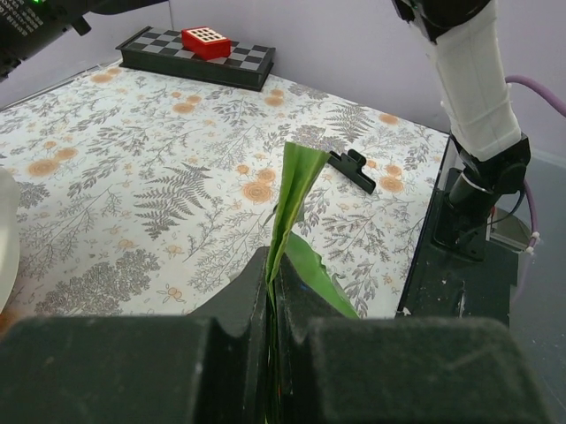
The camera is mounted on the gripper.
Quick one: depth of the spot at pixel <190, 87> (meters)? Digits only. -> 0.716
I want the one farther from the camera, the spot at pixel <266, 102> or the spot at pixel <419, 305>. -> spot at pixel <266, 102>
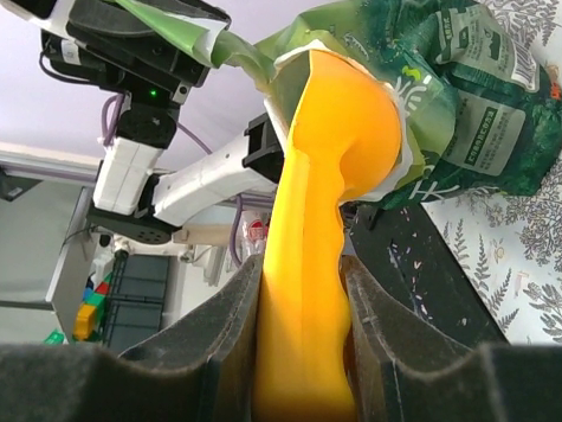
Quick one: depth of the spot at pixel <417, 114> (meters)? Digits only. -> 0.253
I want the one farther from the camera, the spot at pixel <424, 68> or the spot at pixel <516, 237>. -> spot at pixel <516, 237>
